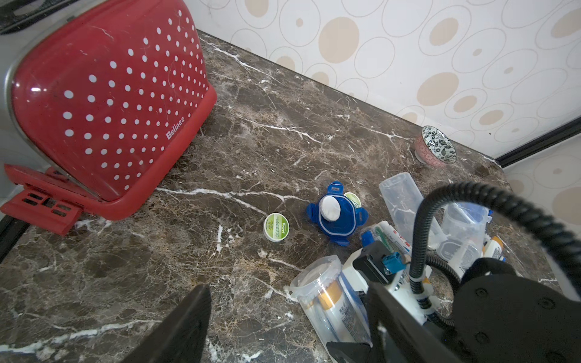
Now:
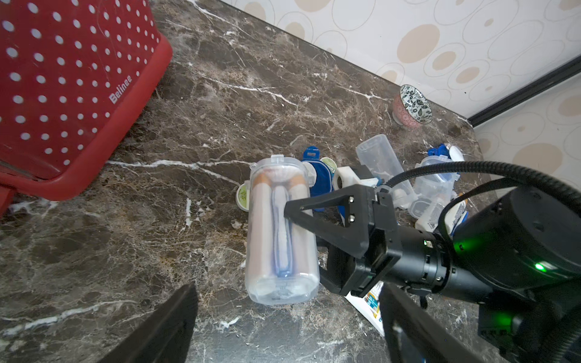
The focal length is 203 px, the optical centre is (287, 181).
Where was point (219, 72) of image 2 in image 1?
[253, 113]
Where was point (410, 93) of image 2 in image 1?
[432, 134]
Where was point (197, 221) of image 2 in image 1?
[226, 247]
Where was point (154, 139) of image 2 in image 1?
[195, 170]
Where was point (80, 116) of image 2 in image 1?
[143, 149]
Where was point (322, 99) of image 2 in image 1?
[345, 138]
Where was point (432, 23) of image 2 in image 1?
[451, 71]
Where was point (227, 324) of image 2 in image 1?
[249, 358]
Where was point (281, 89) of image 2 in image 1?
[307, 129]
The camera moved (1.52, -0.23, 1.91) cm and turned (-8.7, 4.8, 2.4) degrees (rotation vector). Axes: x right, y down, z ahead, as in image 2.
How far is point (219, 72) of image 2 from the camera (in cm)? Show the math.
Match in image 1: (253, 113)
Lens distortion: small, but non-square pixels can throw off triangulation
Depth ≈ 40.2 cm
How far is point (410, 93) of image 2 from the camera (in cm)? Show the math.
Match in image 1: (432, 134)
Lens distortion: small, but non-square pixels can throw off triangulation
Depth ≈ 57.6 cm
